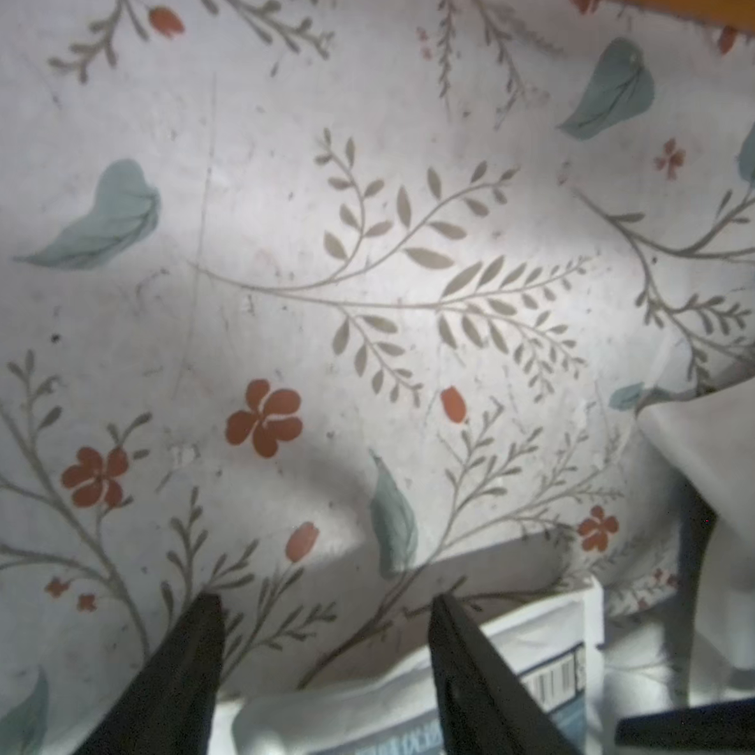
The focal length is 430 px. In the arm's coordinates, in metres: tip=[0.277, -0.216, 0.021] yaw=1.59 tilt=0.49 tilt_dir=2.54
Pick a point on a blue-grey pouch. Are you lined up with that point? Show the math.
Blue-grey pouch: pixel (539, 677)
Where the gripper would land: (311, 592)
Gap right in the picture ≈ 0.057 m
Gap up in the picture ≈ -0.024 m
Picture right, in the arm's axes = (cos(yaw), sin(yaw)) = (cos(1.59), sin(1.59)) = (-0.019, 1.000)
Picture up, in the arm's axes = (-sin(yaw), cos(yaw)) = (-1.000, -0.019)
Move = gap right × picture right + gap up × picture up = 0.057 × (-0.019, 1.000) + (-0.024) × (-1.000, -0.019) = (0.023, 0.057) m
New position = tip + move = (0.277, -0.216) + (0.023, 0.057) = (0.300, -0.159) m
Distance to move = √(0.023² + 0.057²) = 0.061 m
Lined up (within 0.02 m)? 0.061 ≥ 0.02, so no
